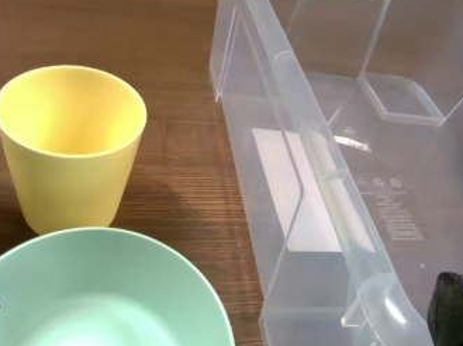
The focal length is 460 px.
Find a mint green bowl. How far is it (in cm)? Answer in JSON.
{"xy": [110, 319], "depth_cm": 24.1}
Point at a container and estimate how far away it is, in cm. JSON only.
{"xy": [386, 61], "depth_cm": 49.5}
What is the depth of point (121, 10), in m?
0.52
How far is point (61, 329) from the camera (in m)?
0.23
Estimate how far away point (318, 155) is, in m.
0.17
